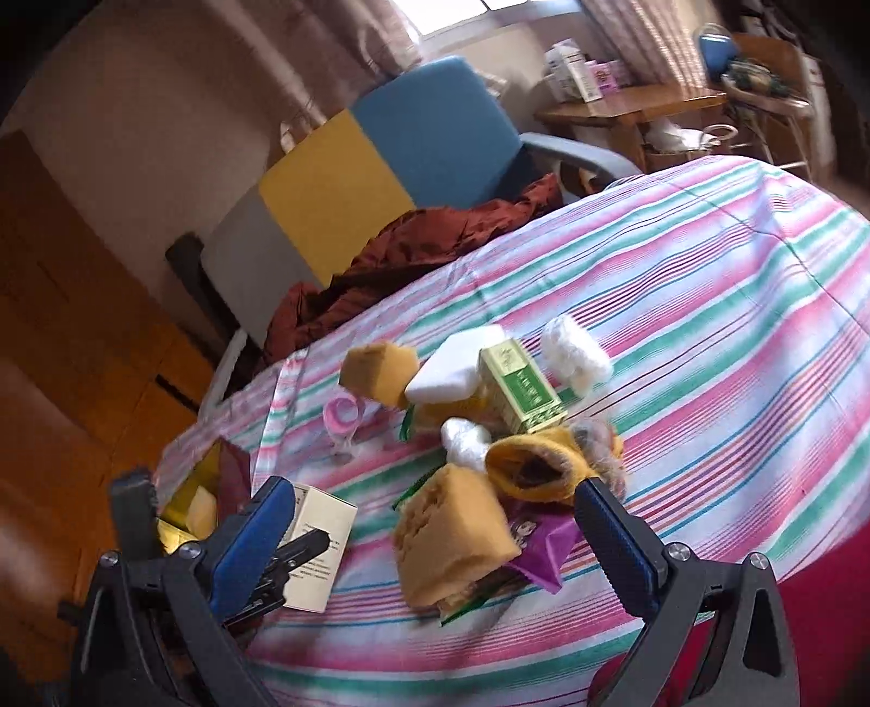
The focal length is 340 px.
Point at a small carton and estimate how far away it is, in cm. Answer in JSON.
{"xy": [523, 398], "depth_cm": 21.5}
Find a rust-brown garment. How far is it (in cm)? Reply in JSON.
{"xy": [424, 239], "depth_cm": 55.7}
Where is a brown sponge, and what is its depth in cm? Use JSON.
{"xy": [451, 536], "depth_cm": 14.9}
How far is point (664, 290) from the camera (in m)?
0.244
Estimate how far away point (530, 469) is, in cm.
16.9
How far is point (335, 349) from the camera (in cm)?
48.7
